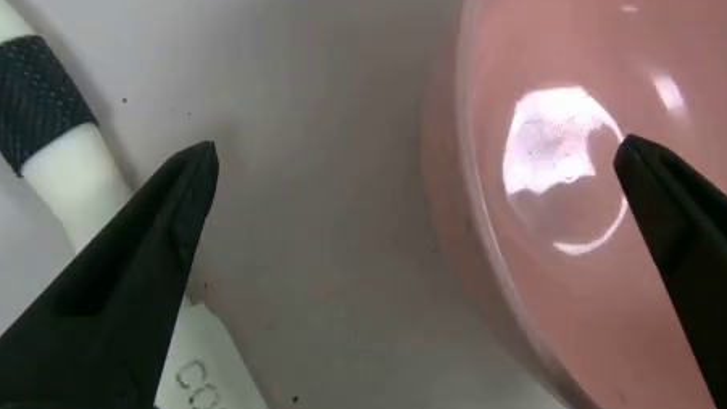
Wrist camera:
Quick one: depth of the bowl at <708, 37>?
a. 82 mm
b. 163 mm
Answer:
b
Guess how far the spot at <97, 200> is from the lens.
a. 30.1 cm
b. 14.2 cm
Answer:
b
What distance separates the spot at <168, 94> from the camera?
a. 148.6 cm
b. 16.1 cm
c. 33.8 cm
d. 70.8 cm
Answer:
b
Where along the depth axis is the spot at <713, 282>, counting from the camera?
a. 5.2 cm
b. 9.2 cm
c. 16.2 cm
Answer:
b
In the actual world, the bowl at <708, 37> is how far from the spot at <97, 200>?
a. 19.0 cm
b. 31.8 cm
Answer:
a
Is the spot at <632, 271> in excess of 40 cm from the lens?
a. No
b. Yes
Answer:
a
